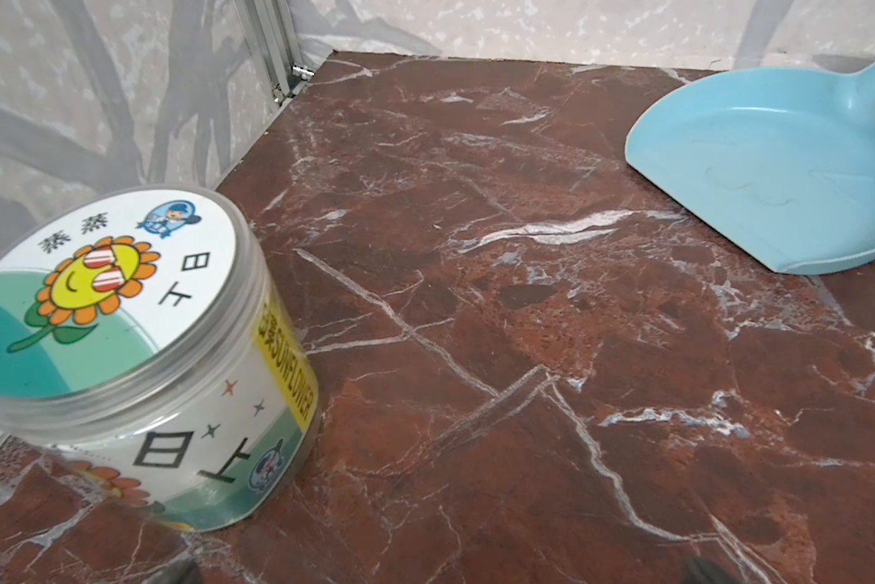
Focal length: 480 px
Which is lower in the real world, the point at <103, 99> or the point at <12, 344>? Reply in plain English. It's the point at <103, 99>.
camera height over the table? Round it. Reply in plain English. The camera is at 18 cm.
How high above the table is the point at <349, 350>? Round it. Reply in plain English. Its height is 0 cm.
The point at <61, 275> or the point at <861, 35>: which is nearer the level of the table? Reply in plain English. The point at <861, 35> is lower.
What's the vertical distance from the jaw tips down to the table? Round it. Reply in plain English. The drop is 7 cm.
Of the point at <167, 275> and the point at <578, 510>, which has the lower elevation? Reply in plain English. It's the point at <578, 510>.
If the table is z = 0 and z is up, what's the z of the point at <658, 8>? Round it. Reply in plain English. Its height is 3 cm.
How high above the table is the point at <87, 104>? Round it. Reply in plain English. It's 5 cm up.
